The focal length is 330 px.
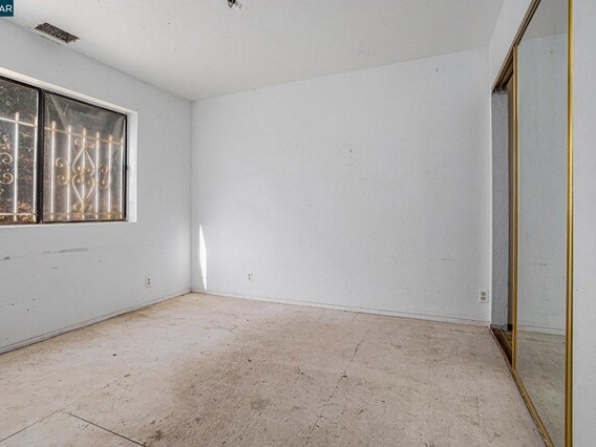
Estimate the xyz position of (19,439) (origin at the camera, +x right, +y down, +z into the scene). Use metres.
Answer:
(-1.41, 1.09, 1.60)

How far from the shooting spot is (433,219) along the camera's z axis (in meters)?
3.52

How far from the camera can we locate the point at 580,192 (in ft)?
4.21

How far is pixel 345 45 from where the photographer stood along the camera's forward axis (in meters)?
3.23

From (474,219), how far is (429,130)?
1.03m

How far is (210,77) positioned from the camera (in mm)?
3912

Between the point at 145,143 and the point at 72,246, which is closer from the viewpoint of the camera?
the point at 72,246

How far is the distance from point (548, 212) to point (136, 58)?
3.75 metres

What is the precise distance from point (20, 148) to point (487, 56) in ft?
14.7

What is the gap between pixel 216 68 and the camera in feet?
12.1

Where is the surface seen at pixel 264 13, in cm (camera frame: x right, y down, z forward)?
(-27, -172, 268)

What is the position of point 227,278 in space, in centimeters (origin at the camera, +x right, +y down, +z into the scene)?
(-99, 77, 453)

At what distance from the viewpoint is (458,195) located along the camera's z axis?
344 centimetres

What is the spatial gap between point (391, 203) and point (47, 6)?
3523mm

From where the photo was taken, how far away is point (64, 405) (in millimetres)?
1896

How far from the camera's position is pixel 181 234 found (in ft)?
15.0

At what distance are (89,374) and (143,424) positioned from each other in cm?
85

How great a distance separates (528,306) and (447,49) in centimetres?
263

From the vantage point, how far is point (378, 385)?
86.5 inches

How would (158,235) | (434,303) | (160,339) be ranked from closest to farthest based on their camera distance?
(160,339)
(434,303)
(158,235)

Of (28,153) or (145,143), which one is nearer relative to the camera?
(28,153)

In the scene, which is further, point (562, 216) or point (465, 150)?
point (465, 150)

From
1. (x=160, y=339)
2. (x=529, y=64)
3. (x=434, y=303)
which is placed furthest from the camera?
(x=434, y=303)
